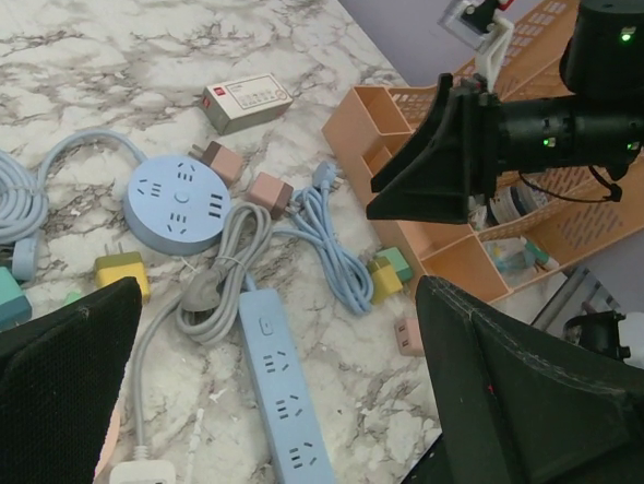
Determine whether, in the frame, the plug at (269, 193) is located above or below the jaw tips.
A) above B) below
A) above

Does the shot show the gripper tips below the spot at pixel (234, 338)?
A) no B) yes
A) no

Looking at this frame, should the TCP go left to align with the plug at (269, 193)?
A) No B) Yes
B) Yes

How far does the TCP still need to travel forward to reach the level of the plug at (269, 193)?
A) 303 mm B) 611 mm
A) 303 mm

